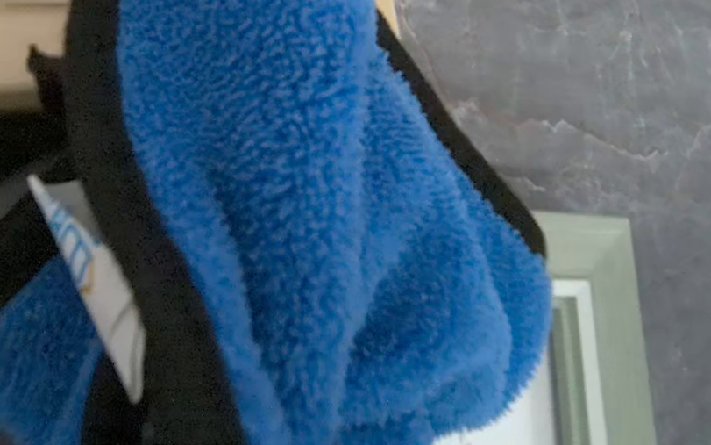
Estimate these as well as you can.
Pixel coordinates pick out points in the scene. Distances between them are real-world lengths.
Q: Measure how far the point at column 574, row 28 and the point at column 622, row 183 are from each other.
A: It's about 54 mm.
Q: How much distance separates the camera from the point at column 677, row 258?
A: Its depth is about 250 mm.
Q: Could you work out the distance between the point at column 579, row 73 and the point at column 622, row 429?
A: Somewhere around 110 mm.
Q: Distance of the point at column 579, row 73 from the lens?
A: 228 mm or so.
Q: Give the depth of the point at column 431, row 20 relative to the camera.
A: Somewhere near 190 mm.
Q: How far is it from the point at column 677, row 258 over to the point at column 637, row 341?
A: It's about 40 mm.
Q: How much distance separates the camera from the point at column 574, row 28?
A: Its depth is about 229 mm.
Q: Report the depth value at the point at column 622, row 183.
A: Around 236 mm.
